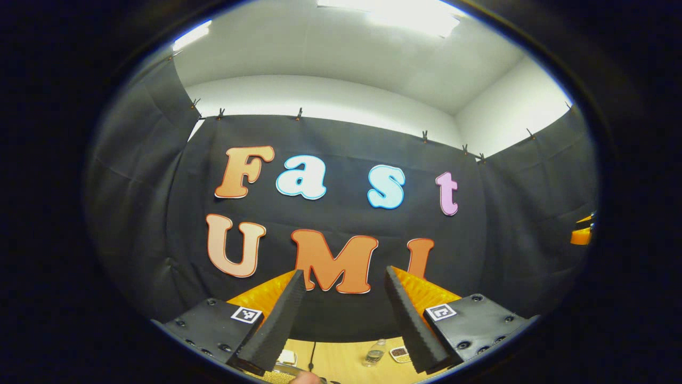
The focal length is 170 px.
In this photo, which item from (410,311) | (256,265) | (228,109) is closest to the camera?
(410,311)

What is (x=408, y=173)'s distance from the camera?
75.5 cm

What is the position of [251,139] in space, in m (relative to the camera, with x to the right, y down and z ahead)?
(-0.434, -0.297, 0.697)

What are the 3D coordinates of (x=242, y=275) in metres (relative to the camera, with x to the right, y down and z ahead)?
(-0.372, 0.351, 0.487)

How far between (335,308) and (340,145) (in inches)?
29.91

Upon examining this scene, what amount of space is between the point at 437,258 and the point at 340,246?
0.453 meters

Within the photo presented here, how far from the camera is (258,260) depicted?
0.525 metres

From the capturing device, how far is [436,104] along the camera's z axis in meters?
1.620

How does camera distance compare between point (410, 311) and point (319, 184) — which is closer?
point (410, 311)

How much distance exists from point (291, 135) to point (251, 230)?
51.0cm

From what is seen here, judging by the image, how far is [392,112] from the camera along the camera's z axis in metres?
1.592

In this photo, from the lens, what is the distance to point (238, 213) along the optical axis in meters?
0.589

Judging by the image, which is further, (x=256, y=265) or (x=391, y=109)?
(x=391, y=109)

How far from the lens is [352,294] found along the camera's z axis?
50.5 centimetres

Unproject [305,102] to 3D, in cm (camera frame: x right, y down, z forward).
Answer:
(-36.8, -108.2, 149.8)

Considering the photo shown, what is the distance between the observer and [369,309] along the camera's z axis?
0.478m

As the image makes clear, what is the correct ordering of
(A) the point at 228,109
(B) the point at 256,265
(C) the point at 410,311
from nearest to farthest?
(C) the point at 410,311 → (B) the point at 256,265 → (A) the point at 228,109

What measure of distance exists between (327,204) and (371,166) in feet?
0.911

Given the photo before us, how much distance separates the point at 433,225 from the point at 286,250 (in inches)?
25.47

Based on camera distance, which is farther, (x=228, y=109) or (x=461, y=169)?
(x=228, y=109)

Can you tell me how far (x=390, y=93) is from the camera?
1679 millimetres

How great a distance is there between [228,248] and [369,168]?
0.705 metres

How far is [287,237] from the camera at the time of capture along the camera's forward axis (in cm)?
58.3
